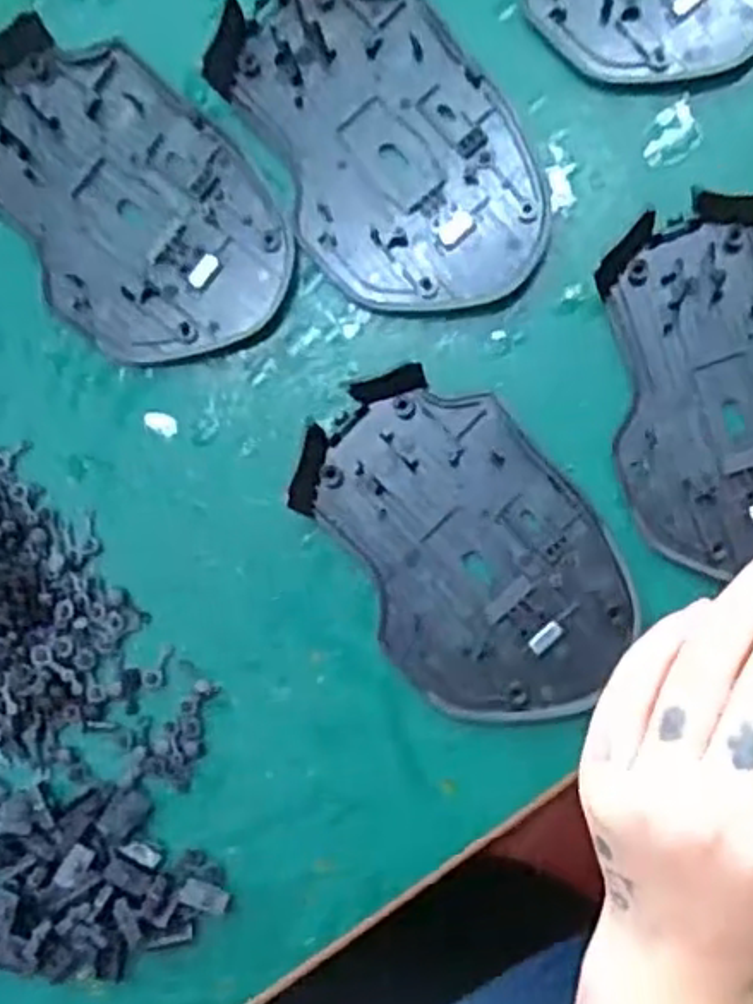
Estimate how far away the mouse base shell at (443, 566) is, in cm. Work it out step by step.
Edge pixels: (358, 381), (577, 715)
Real span ~ 12.1 cm
Span in pixels = sqrt((577 - 358)**2 + (715 - 381)**2) = 399 px
Focal length ~ 990 px
Depth = focal length * real span / span in pixels = 990 * 12.1 / 399 = 30.0 cm
